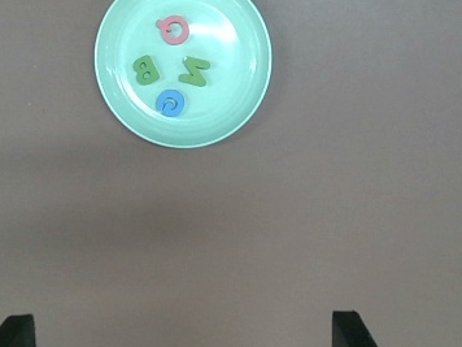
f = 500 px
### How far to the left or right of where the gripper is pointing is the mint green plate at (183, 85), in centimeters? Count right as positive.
-2.4

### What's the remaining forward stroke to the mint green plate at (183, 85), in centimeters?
43.3

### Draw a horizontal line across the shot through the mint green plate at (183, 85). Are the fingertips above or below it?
below

